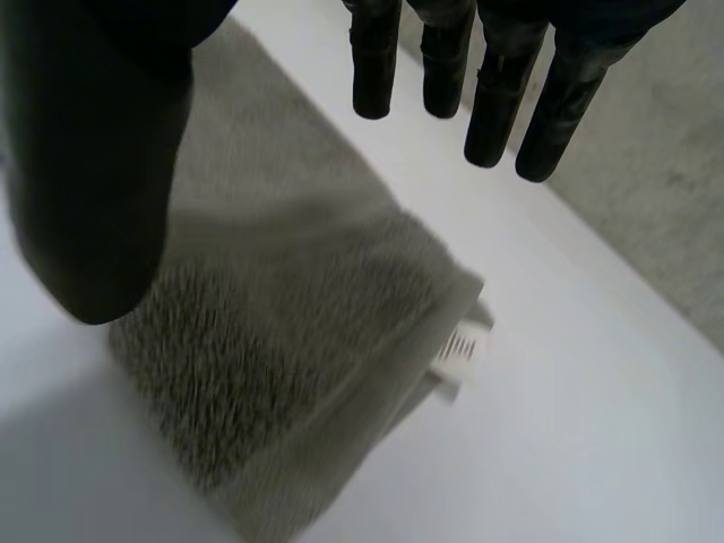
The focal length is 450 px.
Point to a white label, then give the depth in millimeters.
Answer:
(463, 350), 238 millimeters

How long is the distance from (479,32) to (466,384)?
0.537 metres

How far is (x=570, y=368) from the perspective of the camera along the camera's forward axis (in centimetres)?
29.1

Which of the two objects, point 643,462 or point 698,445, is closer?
point 643,462

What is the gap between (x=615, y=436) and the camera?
0.268m

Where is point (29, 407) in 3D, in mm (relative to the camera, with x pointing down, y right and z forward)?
(36, -84, 114)

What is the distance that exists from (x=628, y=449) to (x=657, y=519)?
0.039 meters

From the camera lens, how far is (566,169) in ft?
1.913

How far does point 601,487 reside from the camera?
22.6 cm

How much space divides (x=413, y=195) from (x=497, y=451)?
19.9 centimetres

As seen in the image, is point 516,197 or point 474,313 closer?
point 474,313

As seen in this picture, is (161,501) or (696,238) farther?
(696,238)

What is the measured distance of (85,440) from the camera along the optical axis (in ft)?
0.383

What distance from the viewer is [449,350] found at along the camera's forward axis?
0.761 ft

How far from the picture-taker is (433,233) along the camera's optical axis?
30.6 centimetres

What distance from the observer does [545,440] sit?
0.739 ft

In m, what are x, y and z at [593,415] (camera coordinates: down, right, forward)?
(0.089, 0.142, 0.267)

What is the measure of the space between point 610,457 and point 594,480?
3.0cm
